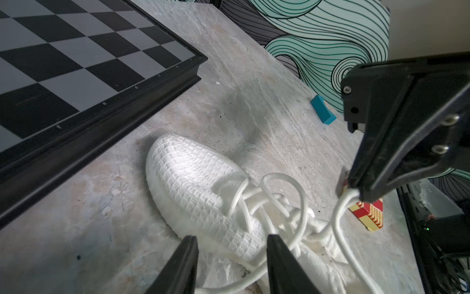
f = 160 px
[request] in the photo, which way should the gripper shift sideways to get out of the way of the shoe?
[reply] right
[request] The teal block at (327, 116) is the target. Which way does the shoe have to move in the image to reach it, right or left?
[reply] right
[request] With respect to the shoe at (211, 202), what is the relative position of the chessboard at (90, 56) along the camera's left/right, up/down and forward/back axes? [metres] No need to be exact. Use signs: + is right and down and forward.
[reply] -0.12, -0.12, 0.03
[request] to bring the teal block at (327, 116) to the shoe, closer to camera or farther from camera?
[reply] closer
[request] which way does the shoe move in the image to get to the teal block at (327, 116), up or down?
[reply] up
